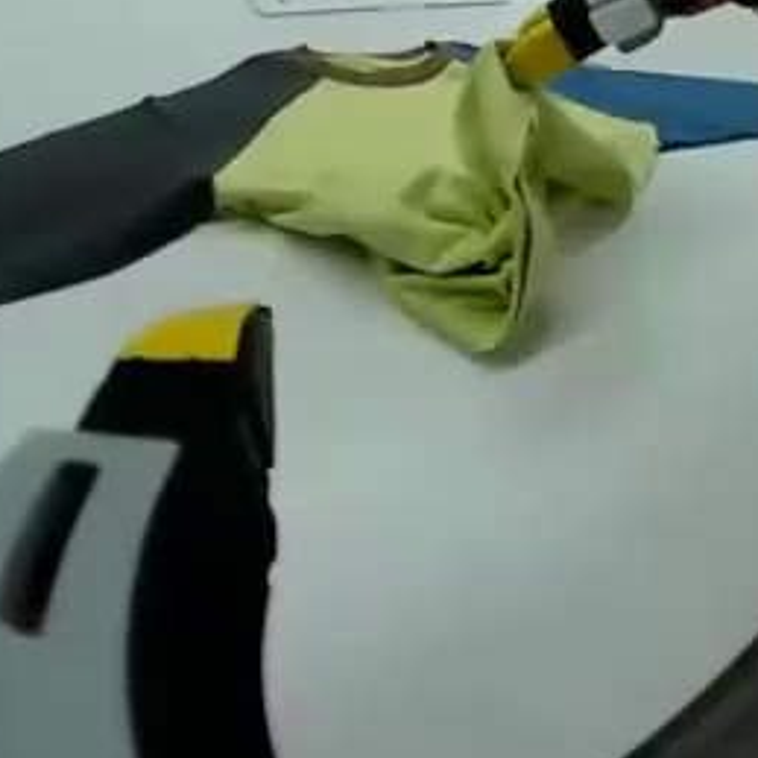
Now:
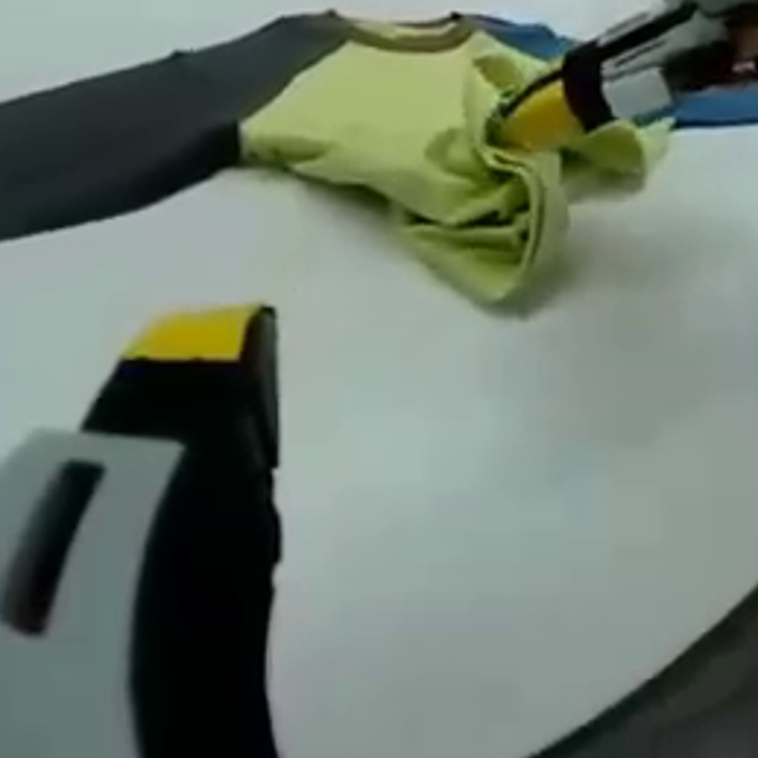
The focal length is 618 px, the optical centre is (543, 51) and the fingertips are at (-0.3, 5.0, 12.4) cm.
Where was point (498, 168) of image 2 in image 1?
[481, 208]
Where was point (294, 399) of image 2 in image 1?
[287, 416]
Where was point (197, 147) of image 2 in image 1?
[171, 202]
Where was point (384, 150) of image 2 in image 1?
[363, 199]
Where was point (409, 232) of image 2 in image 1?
[393, 282]
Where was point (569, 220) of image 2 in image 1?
[555, 259]
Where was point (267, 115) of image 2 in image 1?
[241, 164]
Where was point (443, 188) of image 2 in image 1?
[426, 236]
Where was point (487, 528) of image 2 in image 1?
[487, 583]
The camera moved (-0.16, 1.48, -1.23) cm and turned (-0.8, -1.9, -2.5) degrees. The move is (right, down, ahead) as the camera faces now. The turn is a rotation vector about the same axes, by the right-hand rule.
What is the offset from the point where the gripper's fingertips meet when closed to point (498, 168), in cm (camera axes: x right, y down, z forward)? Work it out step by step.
In image 1: (481, 208)
Lens distortion: too large to triangulate
Depth: about 30.7 cm
Right of the camera = (x - centre x) * depth / focal length = (498 - 543) * 30.7 / 618 = -2.2 cm
Down from the camera = (y - centre y) * depth / focal length = (168 - 51) * 30.7 / 618 = 5.8 cm
Offset = (right, down, depth) - fingertips = (-2.2, 5.8, 30.7) - (-0.3, 5.0, 12.4) = (-1.9, 0.8, 18.3) cm
Is that point where the fingertips would close? no
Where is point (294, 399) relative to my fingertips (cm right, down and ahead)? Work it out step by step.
In image 1: (287, 416)
Lens distortion: too large to triangulate
Depth: about 19.7 cm
Right of the camera: about -9.6 cm
Down from the camera: about 13.5 cm
Offset = (right, down, depth) - fingertips = (-9.6, 13.5, 19.7) - (-0.3, 5.0, 12.4) = (-9.3, 8.5, 7.3) cm
Is that point where the fingertips would close? no
